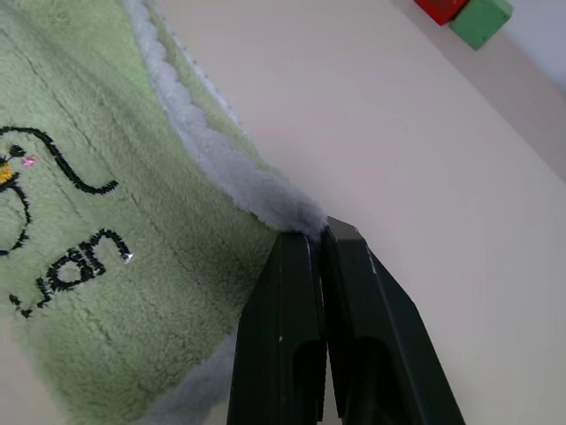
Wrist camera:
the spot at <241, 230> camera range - 9.2 centimetres
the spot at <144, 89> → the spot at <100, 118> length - 1.9 centimetres
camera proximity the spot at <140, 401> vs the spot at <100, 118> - the spot at <140, 401>
